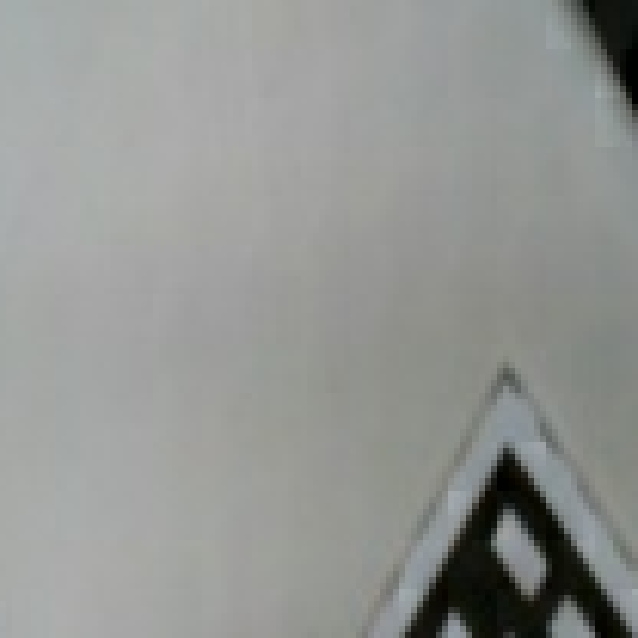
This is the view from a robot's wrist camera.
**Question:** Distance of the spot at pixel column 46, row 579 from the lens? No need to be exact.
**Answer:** Somewhere near 9 cm.

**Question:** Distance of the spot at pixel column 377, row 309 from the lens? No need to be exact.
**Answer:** Somewhere near 8 cm.

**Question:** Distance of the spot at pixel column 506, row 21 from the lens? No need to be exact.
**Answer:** Somewhere near 8 cm.

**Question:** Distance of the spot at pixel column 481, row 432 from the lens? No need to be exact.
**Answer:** Somewhere near 8 cm.

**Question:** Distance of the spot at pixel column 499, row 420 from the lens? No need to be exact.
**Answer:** Somewhere near 8 cm.

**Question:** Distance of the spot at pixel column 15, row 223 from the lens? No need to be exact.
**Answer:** Somewhere near 8 cm.

